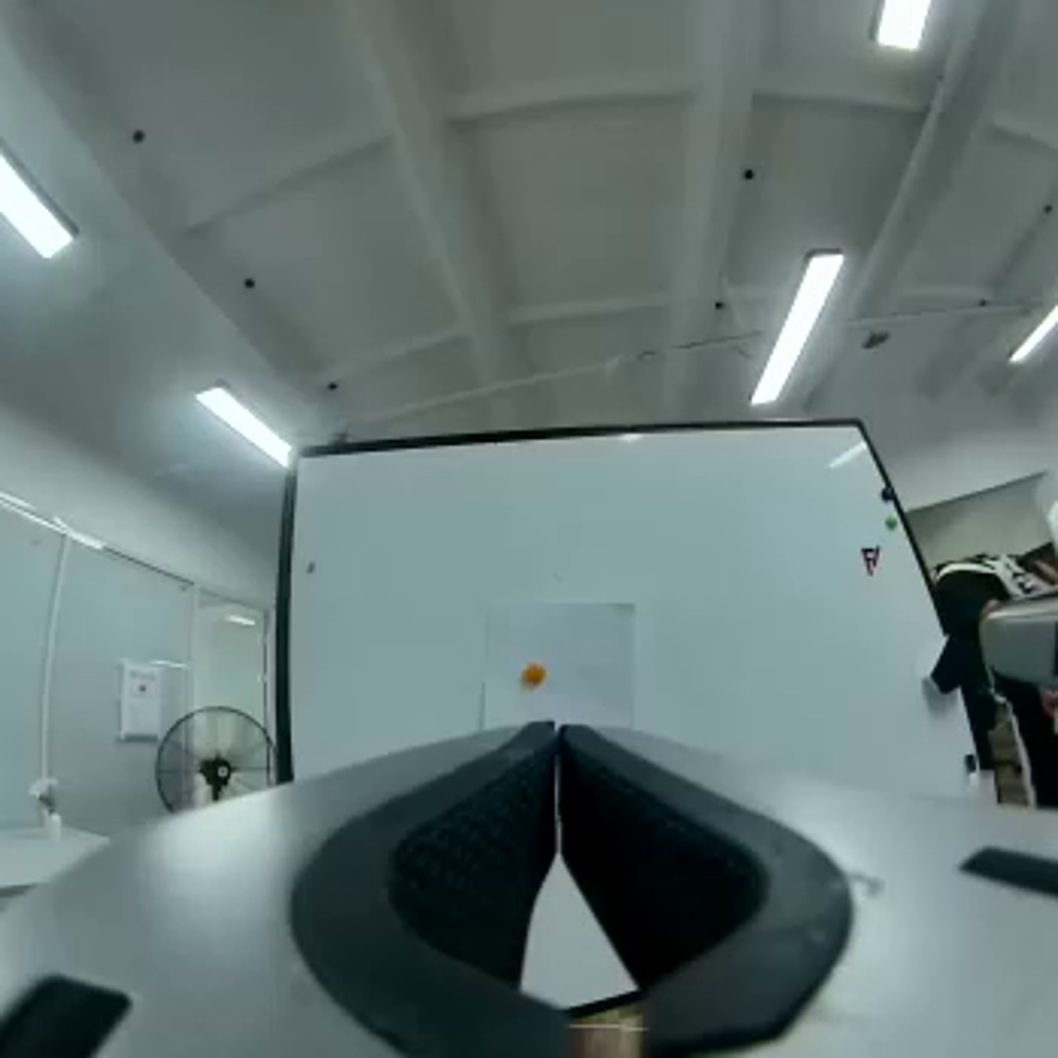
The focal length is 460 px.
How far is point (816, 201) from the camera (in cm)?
259.2
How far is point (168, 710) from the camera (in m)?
2.75
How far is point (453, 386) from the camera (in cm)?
393.5
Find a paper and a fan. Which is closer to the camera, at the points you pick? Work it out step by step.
Paper: pixel (553, 659), depth ~ 65.4 cm
Fan: pixel (216, 750), depth ~ 284.2 cm
Compare the depths: 65.4 < 284.2
Closer: paper
